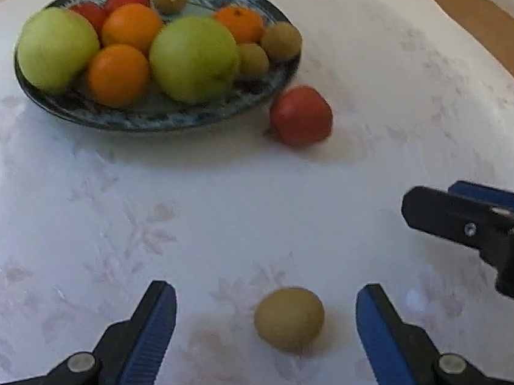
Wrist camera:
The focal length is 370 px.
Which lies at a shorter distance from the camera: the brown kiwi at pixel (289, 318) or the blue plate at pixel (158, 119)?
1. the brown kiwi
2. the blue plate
1.
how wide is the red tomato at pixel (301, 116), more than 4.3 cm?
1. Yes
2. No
2.
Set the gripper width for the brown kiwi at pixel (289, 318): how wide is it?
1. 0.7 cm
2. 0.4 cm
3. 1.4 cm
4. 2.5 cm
4.
